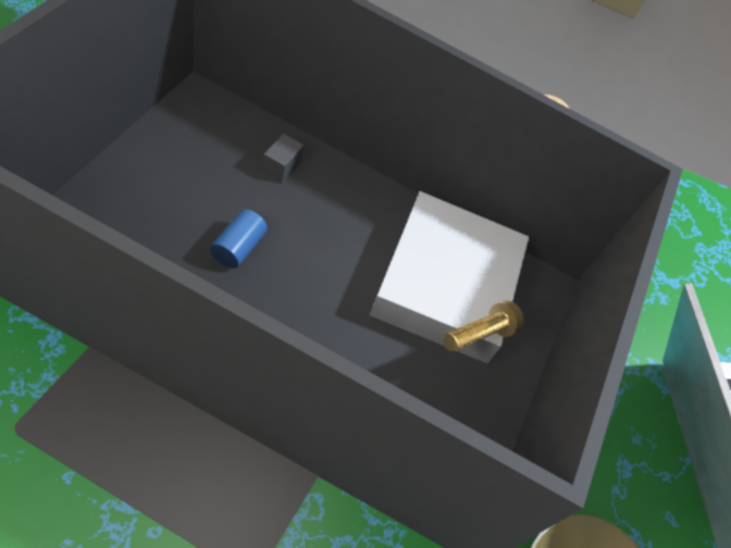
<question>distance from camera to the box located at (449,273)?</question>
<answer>79.5 centimetres</answer>
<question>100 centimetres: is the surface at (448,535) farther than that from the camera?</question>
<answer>No</answer>
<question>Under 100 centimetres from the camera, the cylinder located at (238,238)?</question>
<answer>Yes</answer>
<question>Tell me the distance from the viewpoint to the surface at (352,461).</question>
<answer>62.0 centimetres</answer>
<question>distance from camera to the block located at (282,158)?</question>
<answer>84.8 centimetres</answer>
